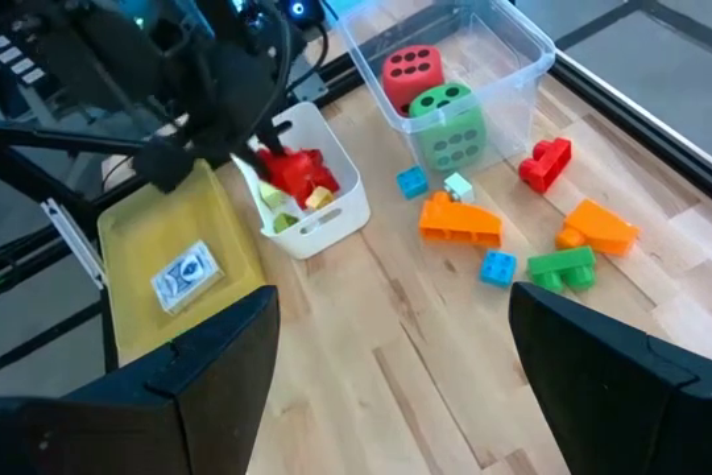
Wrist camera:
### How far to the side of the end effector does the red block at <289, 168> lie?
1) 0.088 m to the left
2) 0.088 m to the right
1

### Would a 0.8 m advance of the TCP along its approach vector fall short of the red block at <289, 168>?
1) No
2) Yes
1

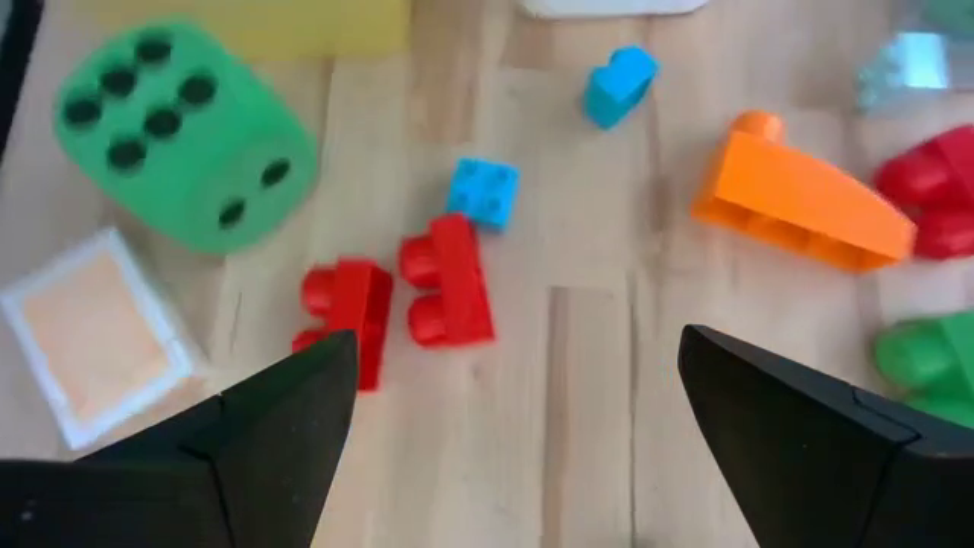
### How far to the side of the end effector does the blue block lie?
0.010 m to the left

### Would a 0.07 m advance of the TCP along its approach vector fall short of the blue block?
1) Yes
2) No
1

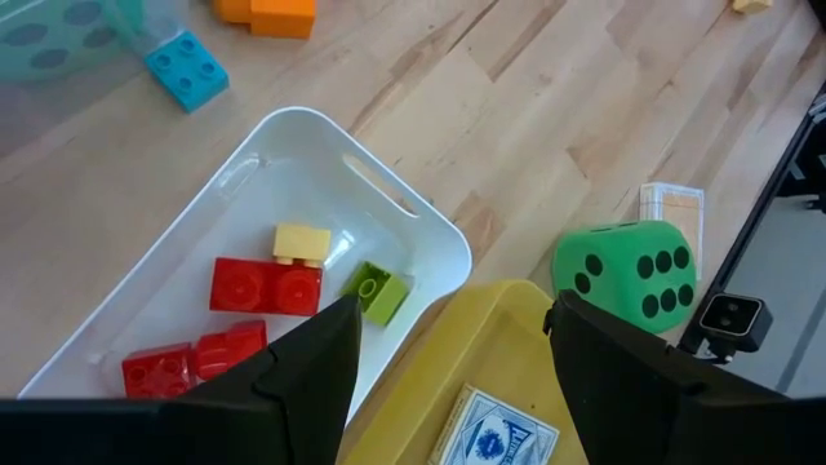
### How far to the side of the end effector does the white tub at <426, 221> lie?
0.005 m to the left

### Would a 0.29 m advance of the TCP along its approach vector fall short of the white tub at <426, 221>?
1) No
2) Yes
1

